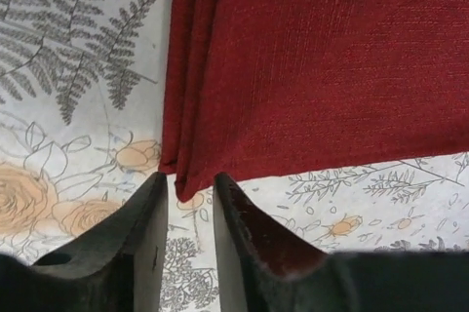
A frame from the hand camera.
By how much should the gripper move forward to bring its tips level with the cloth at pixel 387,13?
47mm or so.
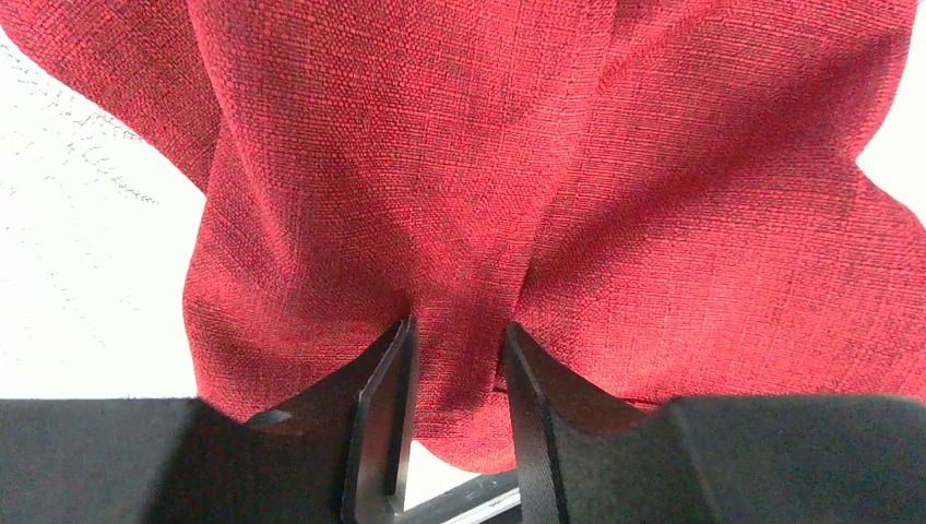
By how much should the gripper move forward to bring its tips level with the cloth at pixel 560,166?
21mm or so.
